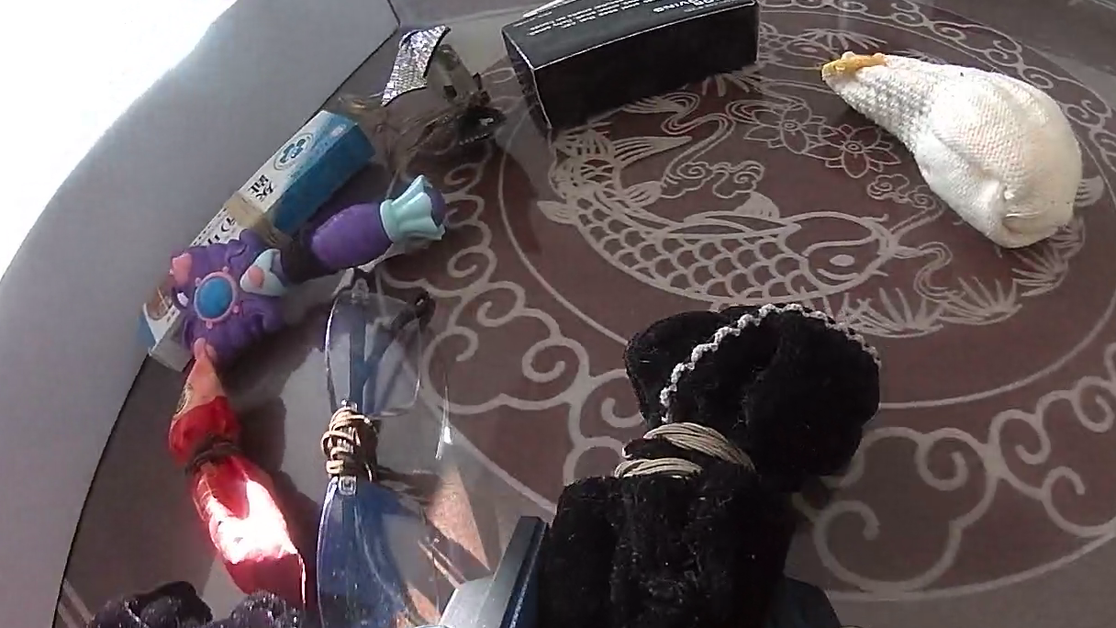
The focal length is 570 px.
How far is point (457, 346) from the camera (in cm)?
17.4
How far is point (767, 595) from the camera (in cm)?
9.2
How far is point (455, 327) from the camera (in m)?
0.178
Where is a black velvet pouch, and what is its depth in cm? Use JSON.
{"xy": [672, 586], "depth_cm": 8.7}
